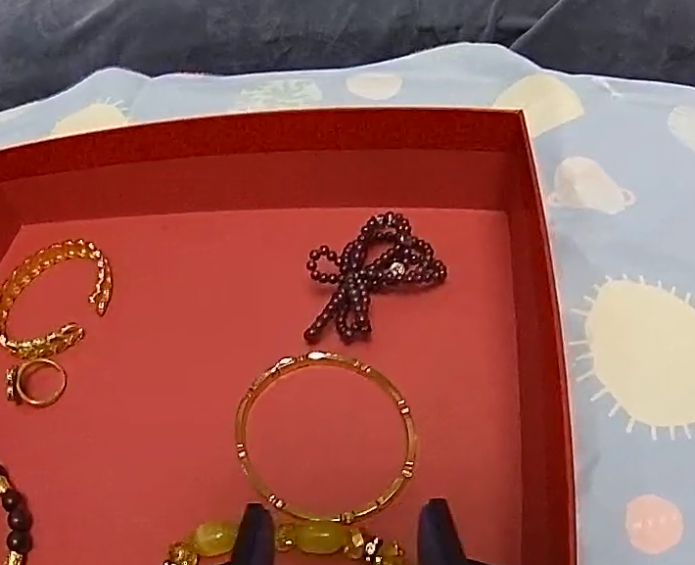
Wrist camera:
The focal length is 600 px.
Are the camera and the spot at (28, 112) separated by more than 70 cm? (yes/no) No.
Are the camera and the spot at (219, 26) separated by more than 200 cm? (yes/no) No.
Are the camera and the spot at (506, 562) separated by more than 20 cm? (yes/no) No.
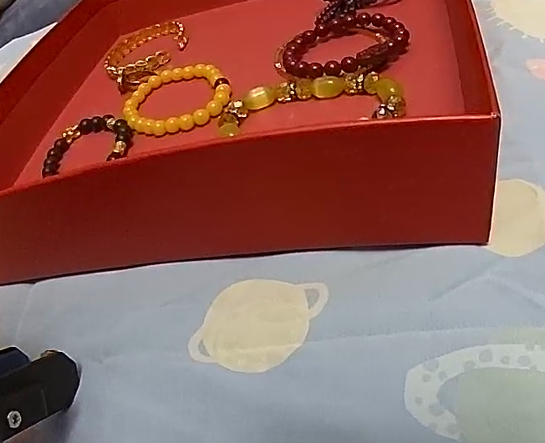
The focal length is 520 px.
Are the camera and the spot at (366, 379) separated by more than 8.6 cm? (yes/no) Yes.
Are the camera and the spot at (84, 109) separated by more than 70 cm? (yes/no) No.
Are the camera and the spot at (207, 410) separated by more than 27 cm? (yes/no) No.
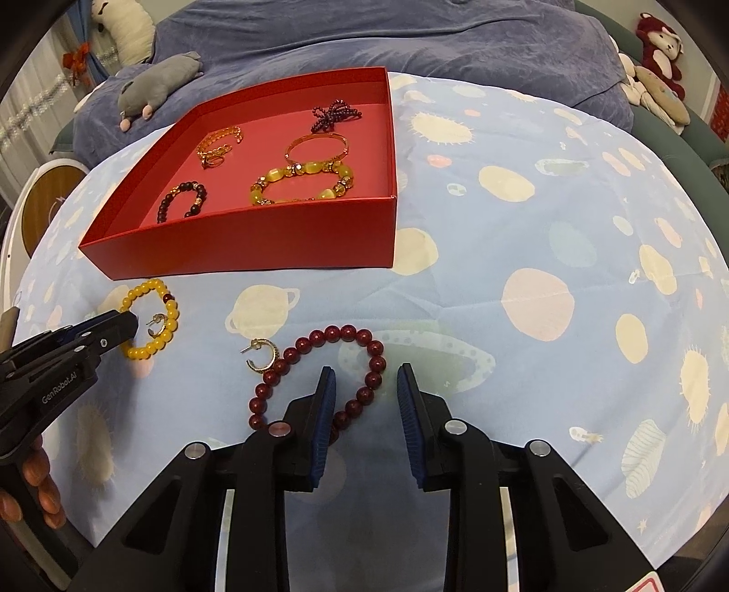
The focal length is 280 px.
Are the camera and the spot at (209, 263) separated by more than 8 cm? (yes/no) Yes.
Are the camera and the spot at (235, 308) separated by more than 32 cm? (yes/no) No.
Are the camera and the spot at (280, 373) separated by more than 20 cm? (yes/no) No.
